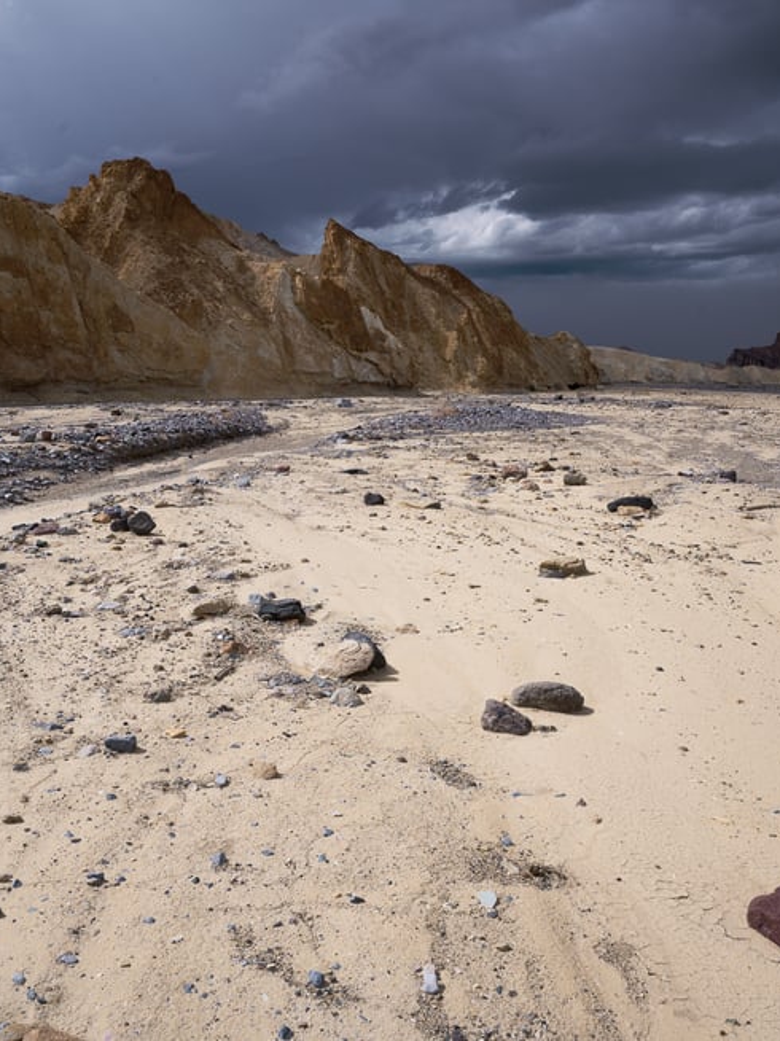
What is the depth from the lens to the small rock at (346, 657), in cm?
369.0
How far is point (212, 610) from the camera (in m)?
4.379
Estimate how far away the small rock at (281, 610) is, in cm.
431.6
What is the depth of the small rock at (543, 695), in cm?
334.4
